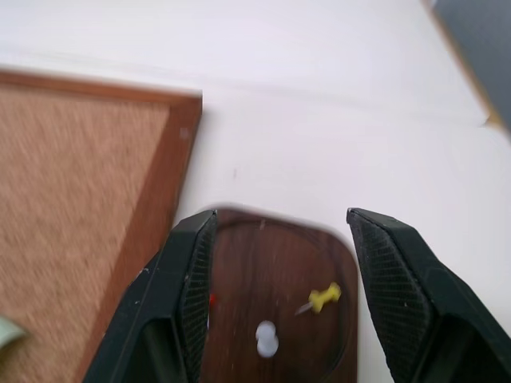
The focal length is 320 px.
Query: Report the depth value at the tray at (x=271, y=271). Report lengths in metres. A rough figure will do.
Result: Depth: 0.16 m.
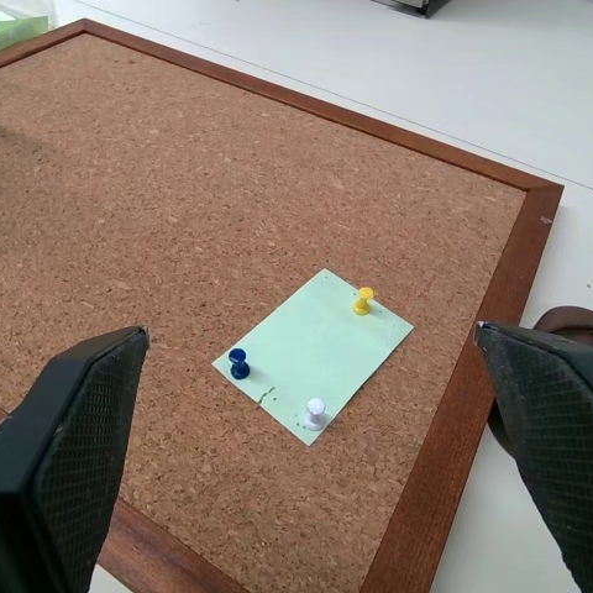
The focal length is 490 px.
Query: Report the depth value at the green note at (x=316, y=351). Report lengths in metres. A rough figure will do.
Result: Depth: 0.20 m.
